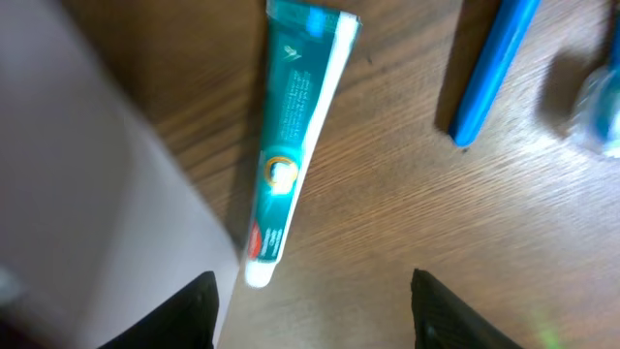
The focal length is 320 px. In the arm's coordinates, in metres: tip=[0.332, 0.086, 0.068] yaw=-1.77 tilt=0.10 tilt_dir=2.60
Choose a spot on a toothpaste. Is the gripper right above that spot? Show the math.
Toothpaste: pixel (313, 30)
Spot straight below the gripper: (313, 162)
Gap right in the image ~ 0.000 m
Gap up in the image ~ 0.064 m
Image right, in the arm's axes = (cos(yaw), sin(yaw)) = (cos(-1.77), sin(-1.77)) = (-0.198, -0.980)
Image up, in the arm's axes = (-sin(yaw), cos(yaw)) = (0.980, -0.198)
Move = gap right * image right + gap up * image up = 0.000 * (-0.198, -0.980) + 0.064 * (0.980, -0.198) = (0.063, -0.013) m
New position = tip + move = (0.332, 0.086) + (0.063, -0.013) = (0.395, 0.073) m
Length of the move = sqrt(0.063**2 + (-0.013)**2) = 0.064 m
Lined up (within 0.02 m)? 0.064 >= 0.02, so no
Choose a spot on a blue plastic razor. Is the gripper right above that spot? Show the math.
Blue plastic razor: pixel (479, 107)
Spot straight below the gripper: (313, 162)
Gap right in the image ~ 0.073 m
Gap up in the image ~ 0.034 m
Image right, in the arm's axes = (cos(yaw), sin(yaw)) = (cos(-1.77), sin(-1.77)) = (-0.198, -0.980)
Image up, in the arm's axes = (-sin(yaw), cos(yaw)) = (0.980, -0.198)
Move = gap right * image right + gap up * image up = 0.073 * (-0.198, -0.980) + 0.034 * (0.980, -0.198) = (0.019, -0.078) m
New position = tip + move = (0.332, 0.086) + (0.019, -0.078) = (0.351, 0.008) m
Length of the move = sqrt(0.019**2 + (-0.078)**2) = 0.080 m
Lined up (within 0.02 m)? 0.080 >= 0.02, so no
